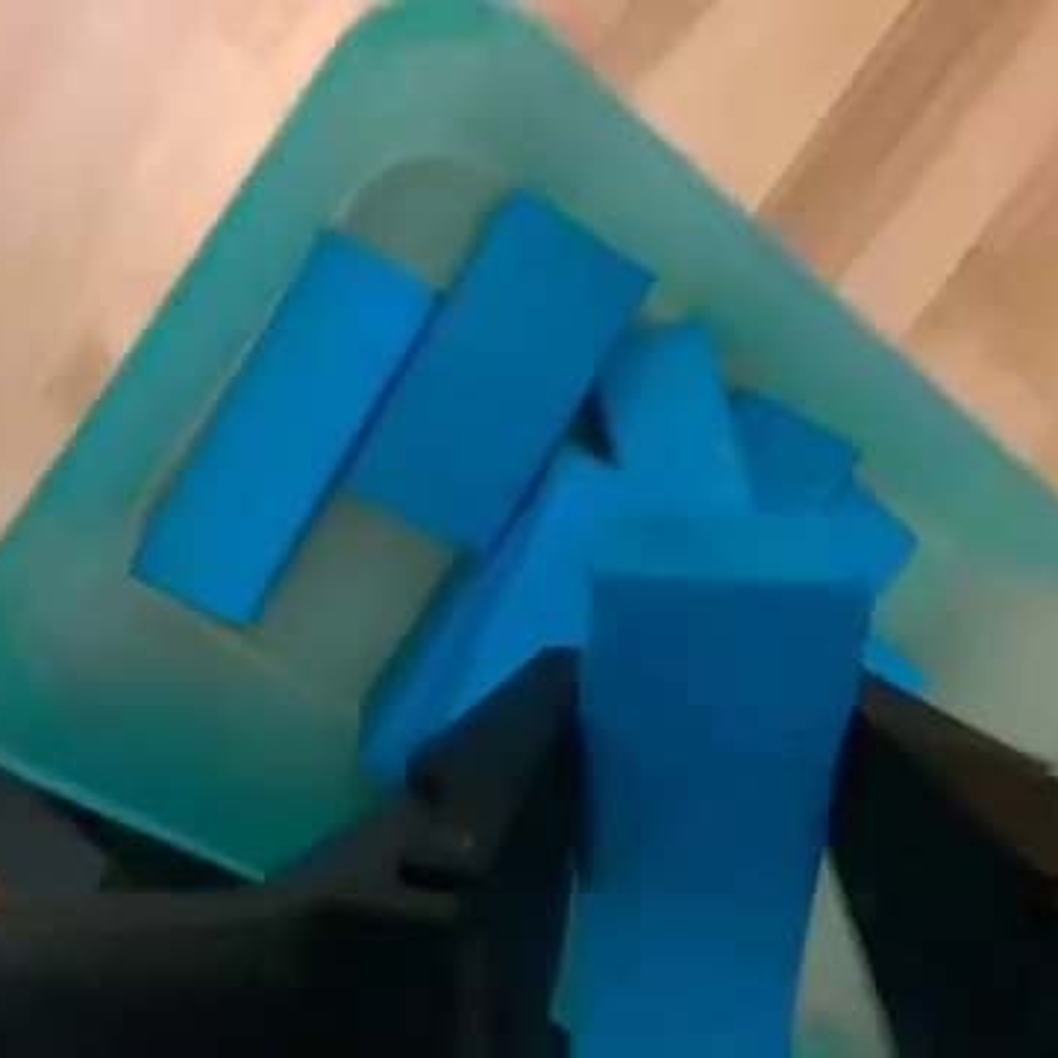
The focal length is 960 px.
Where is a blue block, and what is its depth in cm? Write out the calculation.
Pixel: (230, 515)
Edges: (182, 601), (381, 257)
Size in the image = √((381 − 182)² + (601 − 257)²) = 397 px
Real size ≈ 7.4 cm
Depth = focal length × real size / size in the image = 960 × 7.4 / 397 = 17.9 cm
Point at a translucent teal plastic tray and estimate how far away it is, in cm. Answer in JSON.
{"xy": [171, 718], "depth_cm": 17.1}
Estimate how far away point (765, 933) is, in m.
0.095
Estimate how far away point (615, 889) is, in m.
0.094
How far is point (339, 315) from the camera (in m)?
0.173
